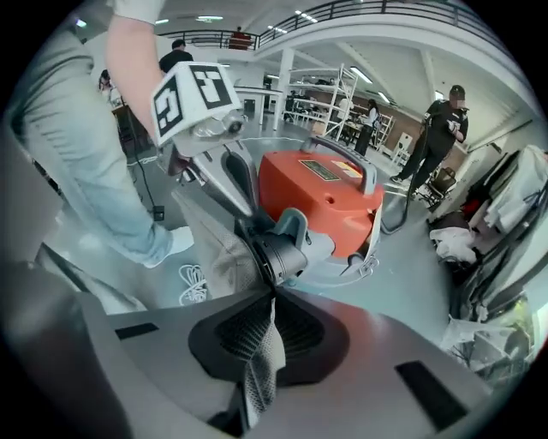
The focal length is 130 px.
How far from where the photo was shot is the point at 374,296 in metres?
0.478

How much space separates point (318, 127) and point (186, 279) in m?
3.517

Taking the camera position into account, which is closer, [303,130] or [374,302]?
[374,302]

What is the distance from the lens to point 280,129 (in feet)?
7.447

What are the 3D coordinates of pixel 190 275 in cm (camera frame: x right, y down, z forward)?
(-32.1, 19.8, 43.3)

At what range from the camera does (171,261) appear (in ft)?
1.500

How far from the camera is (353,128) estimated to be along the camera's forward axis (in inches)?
103.64

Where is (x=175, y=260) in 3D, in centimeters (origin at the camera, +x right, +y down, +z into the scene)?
(-41.8, 15.2, 46.4)

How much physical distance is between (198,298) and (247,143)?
5.395ft

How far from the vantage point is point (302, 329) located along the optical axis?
7.0 centimetres

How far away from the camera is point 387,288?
50.0 cm

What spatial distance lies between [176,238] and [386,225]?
1316mm

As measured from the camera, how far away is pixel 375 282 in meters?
0.521

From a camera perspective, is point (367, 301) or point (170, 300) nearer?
point (170, 300)

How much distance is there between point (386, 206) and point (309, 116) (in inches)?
111.66

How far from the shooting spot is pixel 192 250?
0.499m

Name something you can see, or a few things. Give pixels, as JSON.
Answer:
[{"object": "white cord", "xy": [196, 282]}]

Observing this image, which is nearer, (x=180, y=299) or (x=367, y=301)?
(x=180, y=299)
